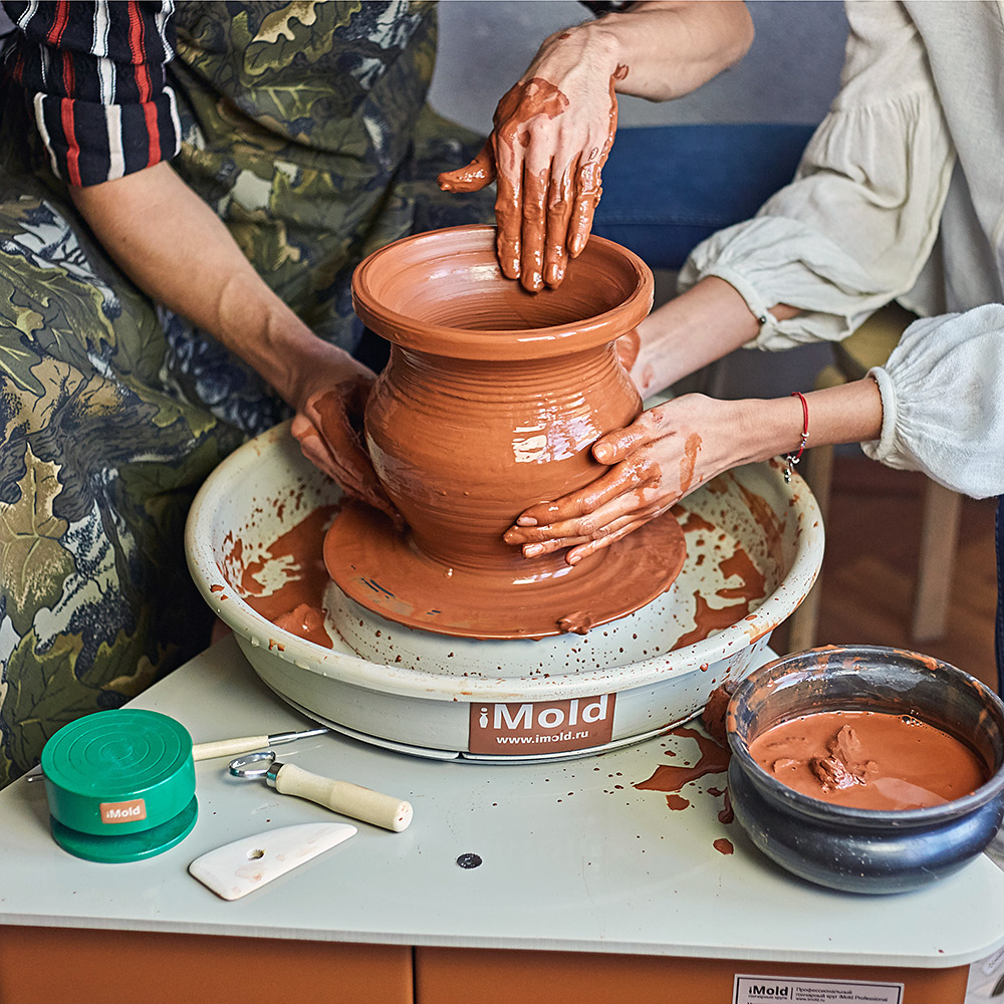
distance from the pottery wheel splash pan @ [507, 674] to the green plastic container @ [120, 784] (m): 0.30
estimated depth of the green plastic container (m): 1.19
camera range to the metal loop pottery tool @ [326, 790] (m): 1.24
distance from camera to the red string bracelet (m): 1.44
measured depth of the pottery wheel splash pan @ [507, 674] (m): 1.31
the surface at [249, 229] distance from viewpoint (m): 1.68
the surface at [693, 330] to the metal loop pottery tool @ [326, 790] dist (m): 0.61
